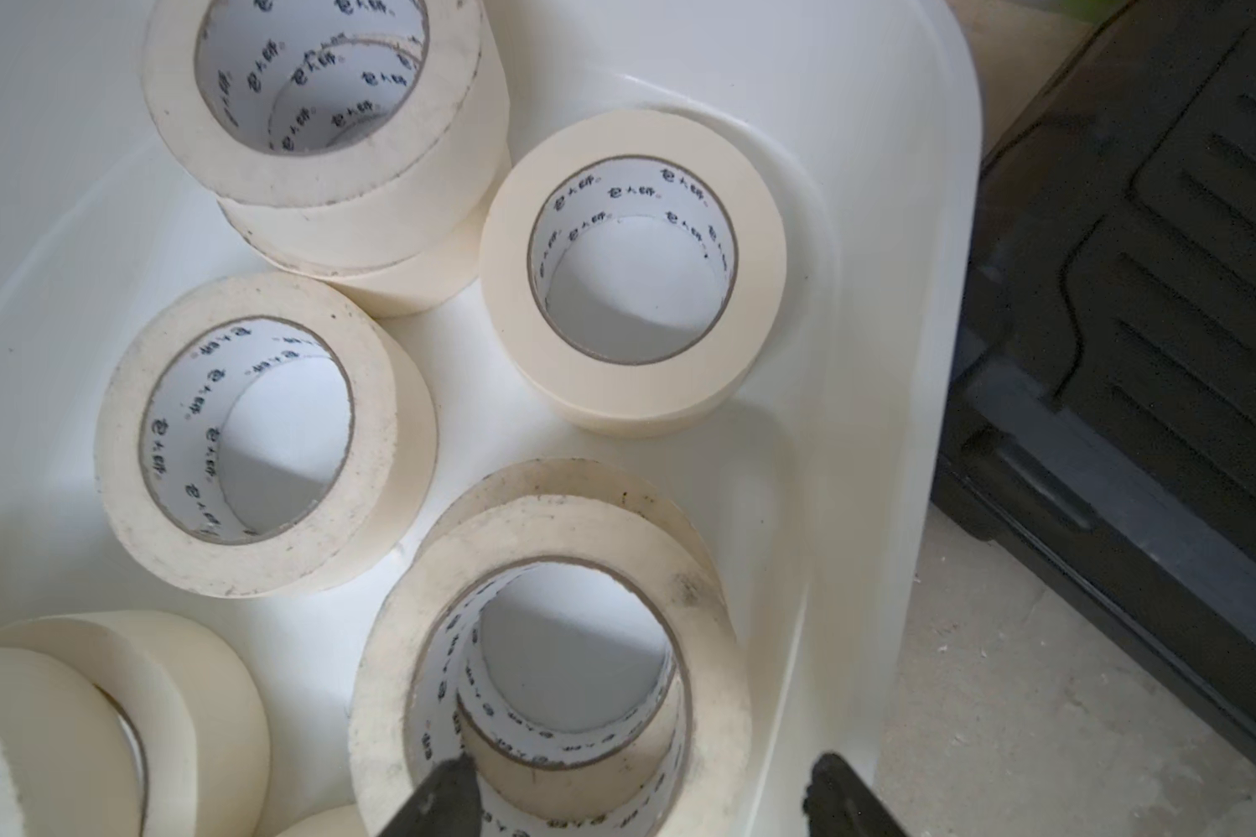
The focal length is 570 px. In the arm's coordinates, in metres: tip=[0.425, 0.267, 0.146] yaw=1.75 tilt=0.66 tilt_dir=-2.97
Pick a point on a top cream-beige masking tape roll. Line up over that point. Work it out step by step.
Top cream-beige masking tape roll: pixel (323, 79)
Where the gripper would land: (636, 675)
Offset right in the image ≈ -0.135 m
Offset up in the image ≈ 0.227 m
Image right, in the arm's axes = (cos(yaw), sin(yaw)) = (cos(1.75), sin(1.75)) = (-0.178, 0.984)
Image up, in the arm's axes = (-sin(yaw), cos(yaw)) = (-0.984, -0.178)
Move = offset right * image right + offset up * image up = -0.135 * (-0.178, 0.984) + 0.227 * (-0.984, -0.178) = (-0.199, -0.173) m
New position = tip + move = (0.425, 0.267) + (-0.199, -0.173) = (0.226, 0.094) m
Distance to move = sqrt((-0.199)^2 + (-0.173)^2) = 0.264 m
Already lined up (within 0.02 m)? 0.264 >= 0.02, so no
